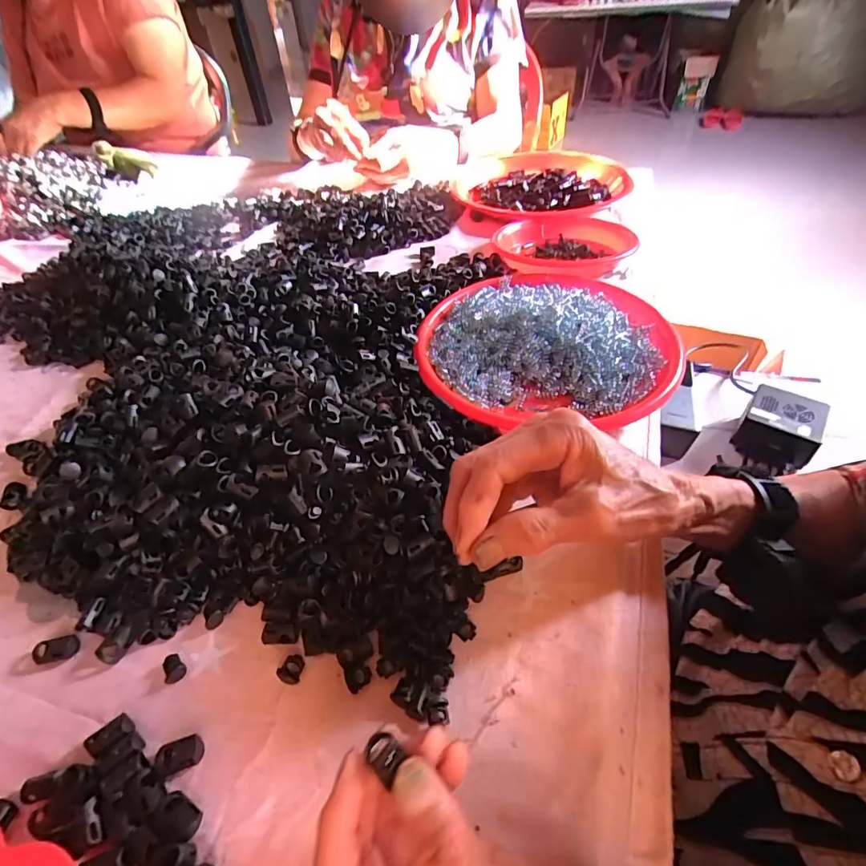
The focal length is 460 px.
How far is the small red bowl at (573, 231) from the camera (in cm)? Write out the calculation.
Opposite edges: (491, 240), (635, 252)
Real span ≈ 17.2 cm
Span in pixels = √((635 - 491)² + (252 - 240)²) = 144 px
Distance from the camera = focal length × real span / span in pixels = 460 × 17.2 / 144 = 54.9 cm
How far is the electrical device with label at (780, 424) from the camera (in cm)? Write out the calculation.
Opposite edges: (741, 418), (821, 444)
Real span ≈ 9.6 cm
Span in pixels = √((821 - 741)² + (444 - 418)²) = 84 px
Distance from the camera = focal length × real span / span in pixels = 460 × 9.6 / 84 = 52.6 cm
